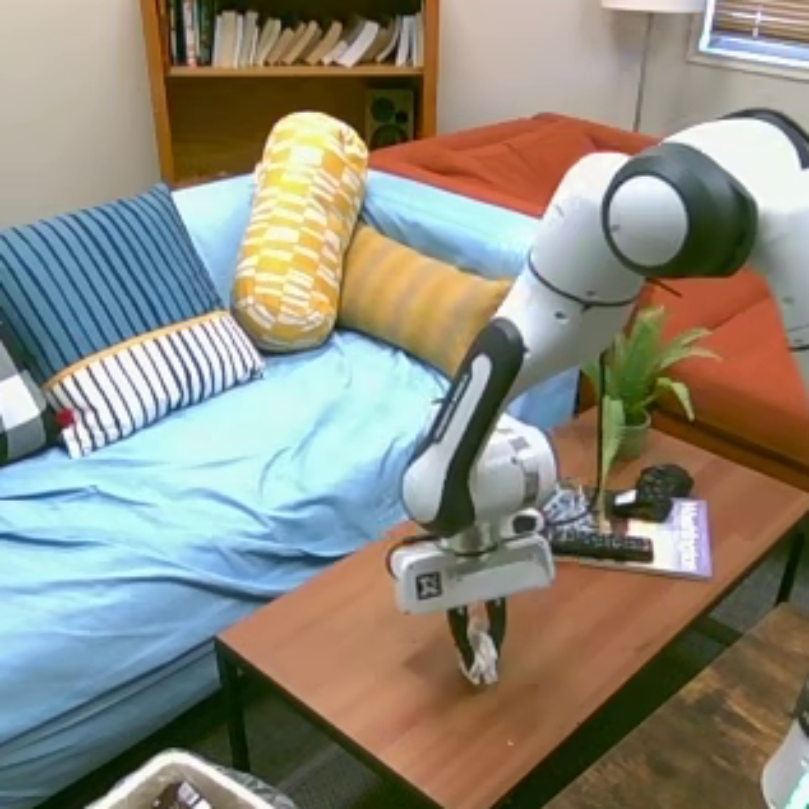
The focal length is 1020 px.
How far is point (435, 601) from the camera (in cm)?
121.5
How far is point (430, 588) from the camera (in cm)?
121.0
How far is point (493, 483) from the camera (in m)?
1.059
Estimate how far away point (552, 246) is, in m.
0.914
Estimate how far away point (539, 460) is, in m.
1.095
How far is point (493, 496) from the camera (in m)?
1.061
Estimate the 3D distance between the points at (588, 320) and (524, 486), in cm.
21.5
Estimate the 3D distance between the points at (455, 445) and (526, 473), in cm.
10.7
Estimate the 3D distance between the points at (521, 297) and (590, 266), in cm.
8.1
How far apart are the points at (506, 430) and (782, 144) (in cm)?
41.1
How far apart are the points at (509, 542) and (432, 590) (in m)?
0.108
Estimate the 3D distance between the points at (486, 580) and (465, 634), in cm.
7.3
